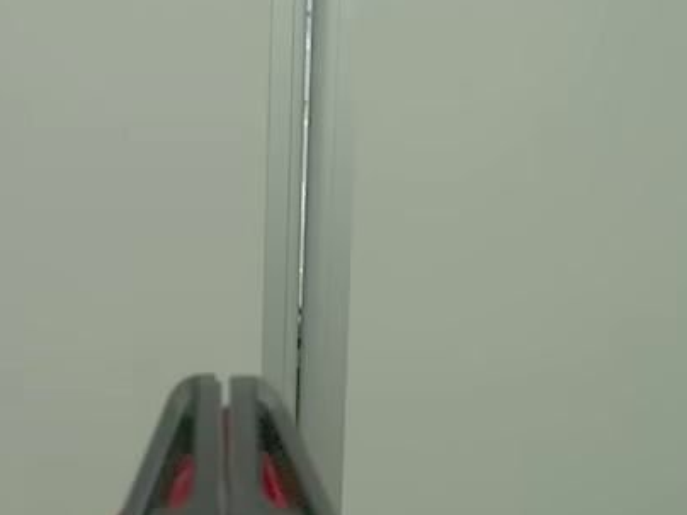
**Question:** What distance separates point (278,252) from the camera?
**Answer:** I'd estimate 66.0 centimeters.

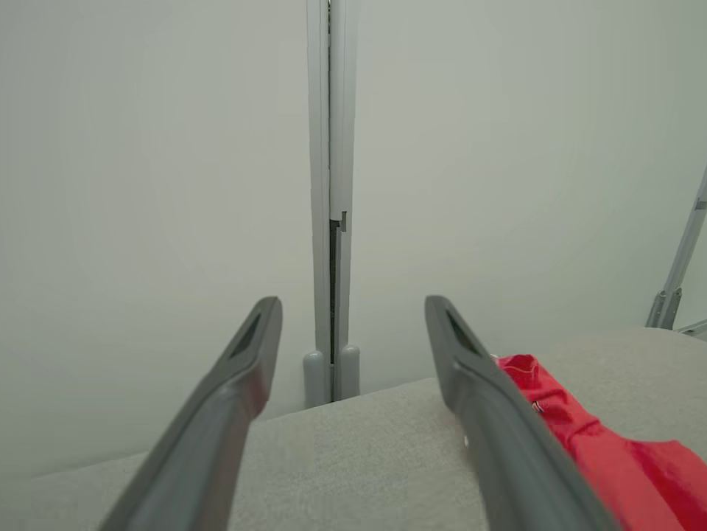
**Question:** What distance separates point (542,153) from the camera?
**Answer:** I'd estimate 70.3 centimeters.

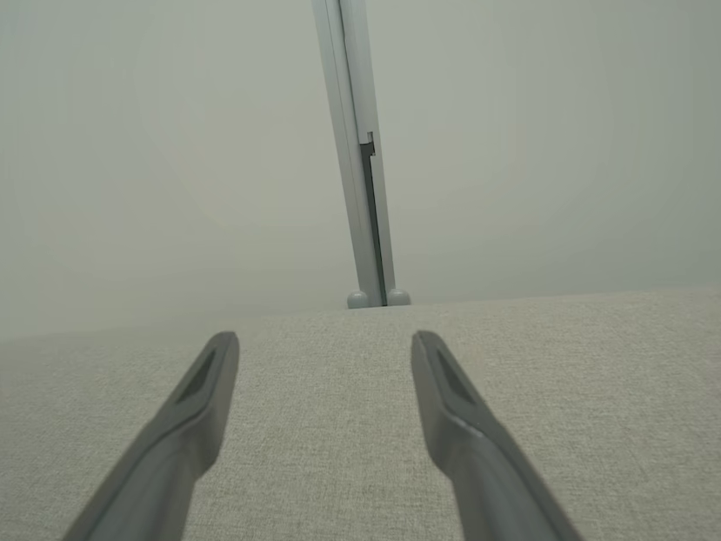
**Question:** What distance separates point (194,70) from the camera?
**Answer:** I'd estimate 65.5 centimeters.

